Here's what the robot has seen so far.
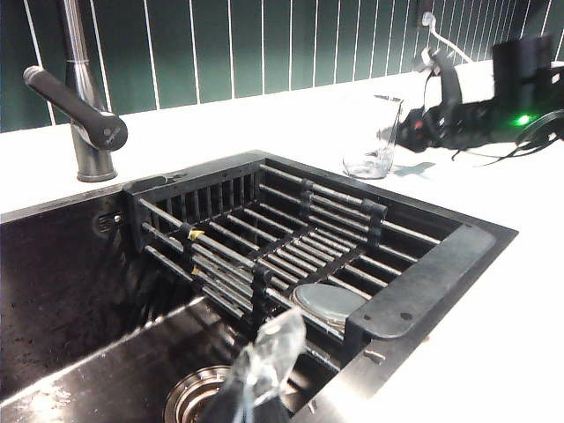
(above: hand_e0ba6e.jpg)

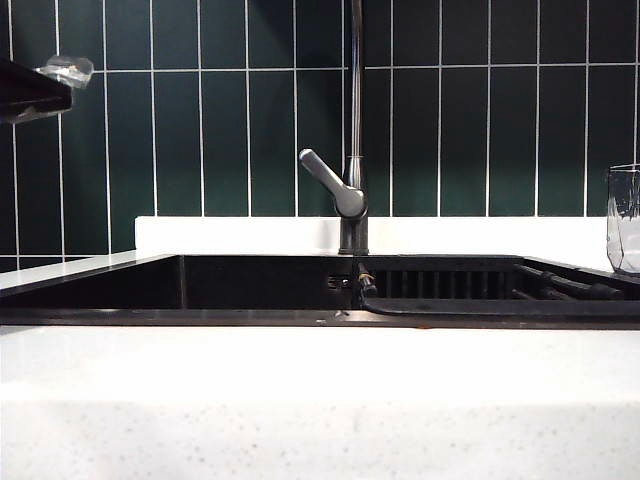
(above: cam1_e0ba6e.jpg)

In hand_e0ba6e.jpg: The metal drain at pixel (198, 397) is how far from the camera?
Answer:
462 millimetres
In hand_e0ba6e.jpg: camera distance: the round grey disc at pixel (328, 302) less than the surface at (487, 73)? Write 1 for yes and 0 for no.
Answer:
1
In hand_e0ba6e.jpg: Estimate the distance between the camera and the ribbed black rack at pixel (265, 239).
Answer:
527 millimetres
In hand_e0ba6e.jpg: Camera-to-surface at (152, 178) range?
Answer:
510 millimetres
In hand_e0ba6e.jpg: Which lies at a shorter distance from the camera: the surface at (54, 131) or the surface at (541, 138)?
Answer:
the surface at (541, 138)
